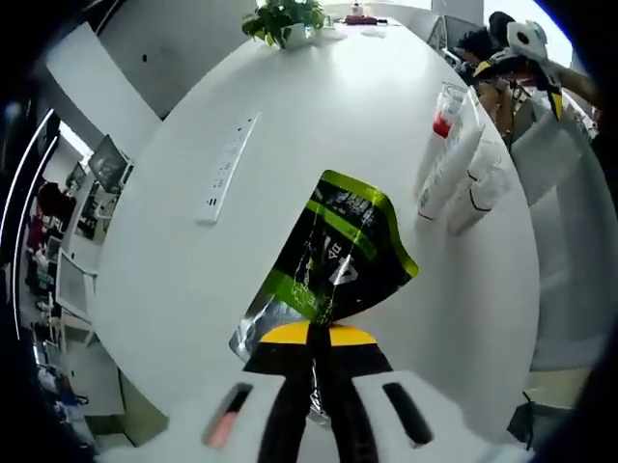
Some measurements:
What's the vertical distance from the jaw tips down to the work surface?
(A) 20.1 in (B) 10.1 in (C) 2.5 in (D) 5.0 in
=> D
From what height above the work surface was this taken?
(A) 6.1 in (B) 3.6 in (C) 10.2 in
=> C
